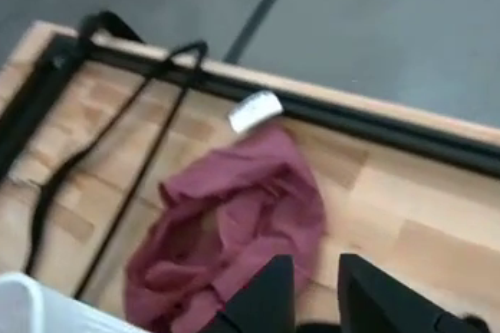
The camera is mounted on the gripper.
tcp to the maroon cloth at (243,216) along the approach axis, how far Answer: Something like 27.6 cm.
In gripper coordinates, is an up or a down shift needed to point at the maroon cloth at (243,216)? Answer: It's down in the gripper's frame.
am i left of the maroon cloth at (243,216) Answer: No.
